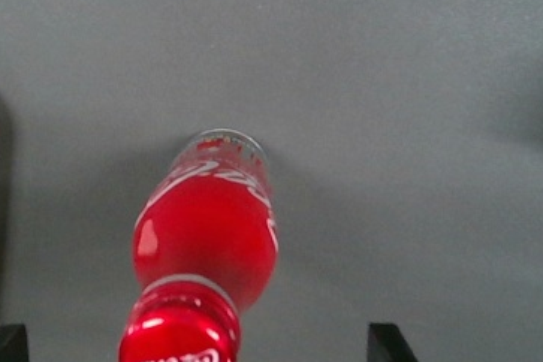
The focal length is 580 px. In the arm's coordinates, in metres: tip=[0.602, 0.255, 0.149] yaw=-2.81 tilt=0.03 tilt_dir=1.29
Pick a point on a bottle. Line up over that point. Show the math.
Bottle: pixel (207, 237)
Going straight down, the gripper lands at: (192, 334)
Gap right in the picture ≈ 0.003 m
Gap up in the picture ≈ 0.019 m
Picture right, in the arm's axes = (cos(yaw), sin(yaw)) = (cos(-2.81), sin(-2.81)) = (-0.946, -0.326)
Picture up, in the arm's axes = (-sin(yaw), cos(yaw)) = (0.326, -0.946)
Move = gap right × picture right + gap up × picture up = 0.003 × (-0.946, -0.326) + 0.019 × (0.326, -0.946) = (0.003, -0.019) m
Target = tip + move = (0.602, 0.255) + (0.003, -0.019) = (0.605, 0.236) m
Distance to move = √(0.003² + (-0.019)²) = 0.019 m
Lined up already (within 0.02 m)? 0.019 < 0.02, so yes
